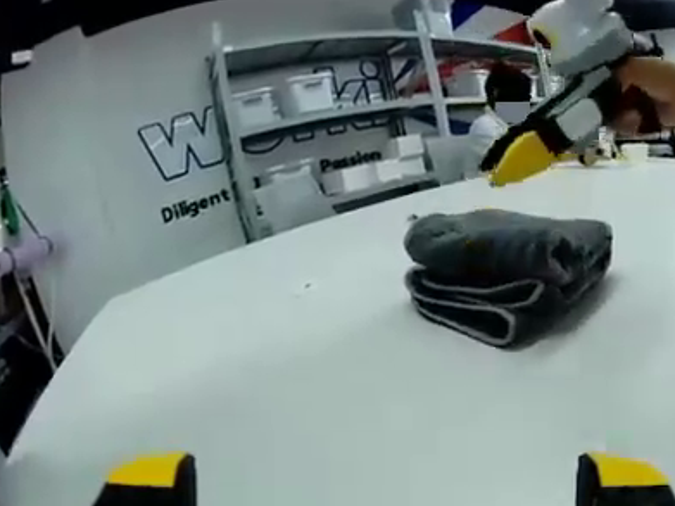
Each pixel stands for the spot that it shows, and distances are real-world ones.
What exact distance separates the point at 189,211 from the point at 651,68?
8.543 ft

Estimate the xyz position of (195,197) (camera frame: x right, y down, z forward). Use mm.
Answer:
(-1019, -405, 2446)

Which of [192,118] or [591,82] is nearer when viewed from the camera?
[591,82]

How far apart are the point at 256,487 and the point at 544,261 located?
0.872 ft

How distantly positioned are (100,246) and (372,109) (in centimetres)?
208.4

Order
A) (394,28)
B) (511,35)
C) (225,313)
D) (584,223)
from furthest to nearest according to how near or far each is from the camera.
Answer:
(511,35) → (394,28) → (225,313) → (584,223)

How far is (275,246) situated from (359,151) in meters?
1.978

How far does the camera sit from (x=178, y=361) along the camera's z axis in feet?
1.401

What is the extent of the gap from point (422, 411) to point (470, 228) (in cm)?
17.7

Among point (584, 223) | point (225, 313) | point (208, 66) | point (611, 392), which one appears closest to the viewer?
point (611, 392)

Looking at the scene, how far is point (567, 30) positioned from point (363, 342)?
34.0 centimetres

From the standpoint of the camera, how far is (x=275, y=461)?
21.5 centimetres

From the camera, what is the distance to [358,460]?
198 millimetres

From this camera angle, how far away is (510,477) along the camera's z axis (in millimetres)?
147

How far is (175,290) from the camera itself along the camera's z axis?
0.867 meters

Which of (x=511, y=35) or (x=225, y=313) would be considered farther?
(x=511, y=35)

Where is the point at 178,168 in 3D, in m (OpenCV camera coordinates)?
(-1.147, -0.613, 2.378)

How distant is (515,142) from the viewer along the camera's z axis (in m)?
0.263

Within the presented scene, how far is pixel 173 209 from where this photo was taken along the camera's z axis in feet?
7.838

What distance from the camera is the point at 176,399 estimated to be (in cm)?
33.2

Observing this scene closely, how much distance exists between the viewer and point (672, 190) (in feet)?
1.986

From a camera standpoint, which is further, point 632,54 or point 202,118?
point 202,118

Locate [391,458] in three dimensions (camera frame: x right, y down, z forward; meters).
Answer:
(0.028, 0.122, 0.191)
